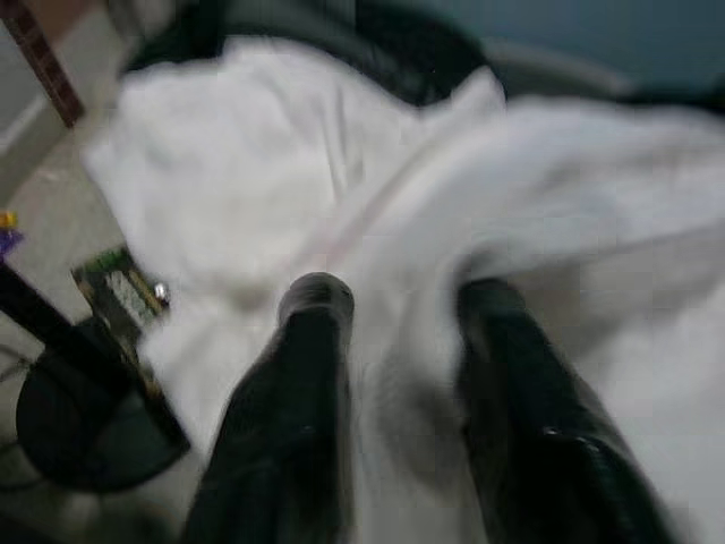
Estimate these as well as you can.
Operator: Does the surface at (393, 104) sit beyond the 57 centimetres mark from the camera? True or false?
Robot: False.
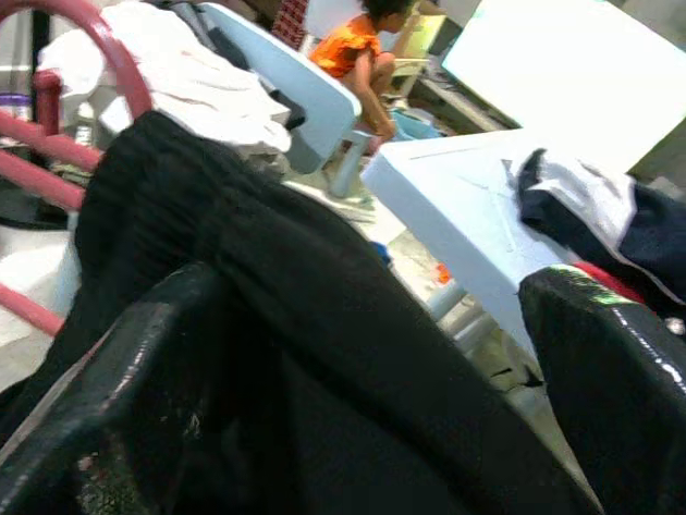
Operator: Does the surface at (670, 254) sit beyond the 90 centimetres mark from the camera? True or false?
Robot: False.
